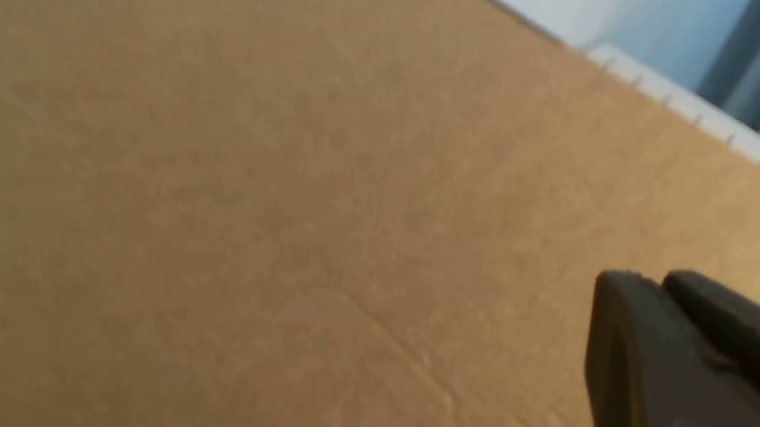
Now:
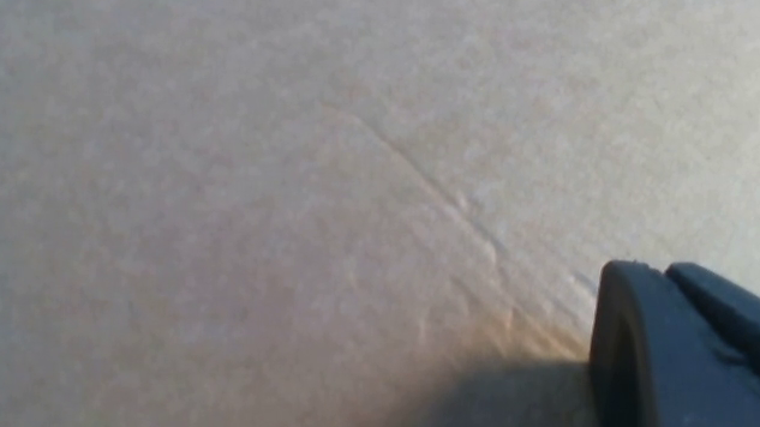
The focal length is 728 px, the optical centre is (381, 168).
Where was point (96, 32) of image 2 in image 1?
[149, 239]
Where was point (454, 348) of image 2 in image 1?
out of view
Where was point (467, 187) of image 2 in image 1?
[430, 348]
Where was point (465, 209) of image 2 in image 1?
[428, 366]
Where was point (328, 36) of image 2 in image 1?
[323, 232]
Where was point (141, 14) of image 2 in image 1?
[182, 224]
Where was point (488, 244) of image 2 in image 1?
[445, 394]
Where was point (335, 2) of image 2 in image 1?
[329, 205]
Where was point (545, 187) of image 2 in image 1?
[493, 346]
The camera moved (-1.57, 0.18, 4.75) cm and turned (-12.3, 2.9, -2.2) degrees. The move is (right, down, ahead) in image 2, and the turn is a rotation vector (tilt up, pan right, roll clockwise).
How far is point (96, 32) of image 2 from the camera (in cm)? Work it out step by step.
In image 1: (149, 239)
Lens distortion: small
Without the rotation = (149, 239) rotated by (12.3, -2.9, 2.2) degrees = (107, 72)
Parallax in y = 72 - 32 = 40 px
Pixels from centre = 72 - 168 = -96 px
Depth = (focal length * move down - pixels from centre * move ahead) / parallax = (728 * 0.18 - (-96) * 4.75) / 40 = (131.04 - (-456)) / 40 = 587.04 / 40 = 14.7 cm
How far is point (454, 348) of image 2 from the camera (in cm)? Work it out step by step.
In image 1: out of view, so can't triangulate
Estimated depth ≈ 12.8 cm
